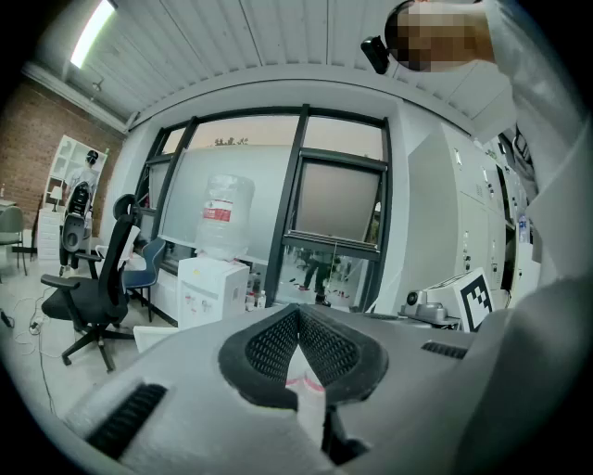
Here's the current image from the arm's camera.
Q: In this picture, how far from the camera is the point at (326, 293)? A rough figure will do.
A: 133 cm
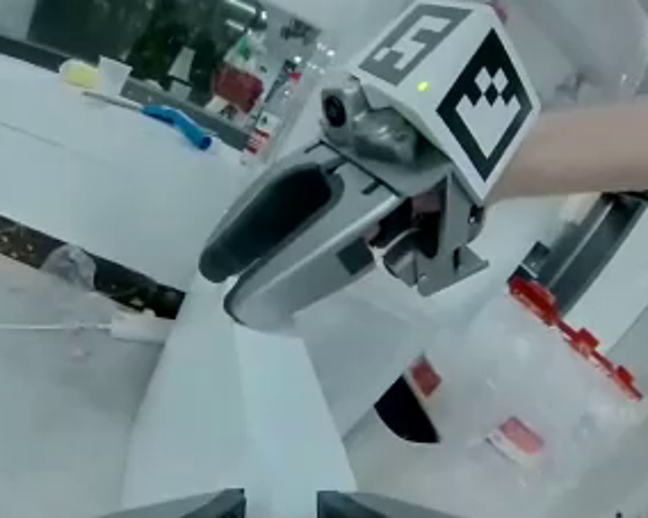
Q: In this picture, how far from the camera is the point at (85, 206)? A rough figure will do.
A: 61 cm
